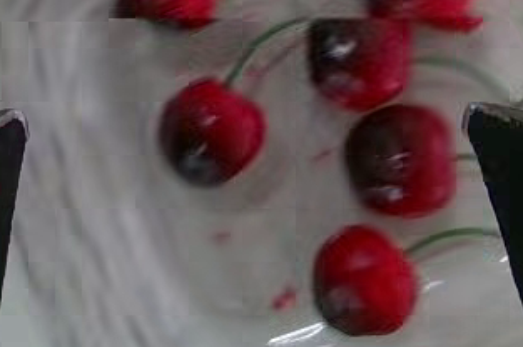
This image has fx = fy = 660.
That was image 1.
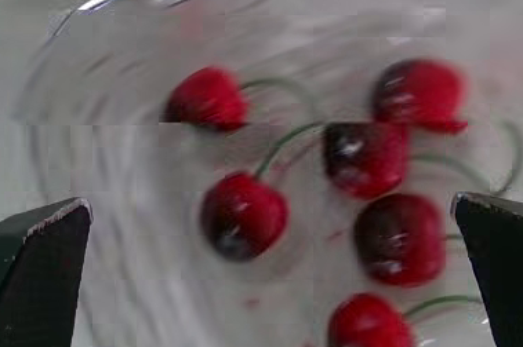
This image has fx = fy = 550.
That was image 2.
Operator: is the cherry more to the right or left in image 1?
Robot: Right.
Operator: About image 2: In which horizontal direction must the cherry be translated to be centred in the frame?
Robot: Left.
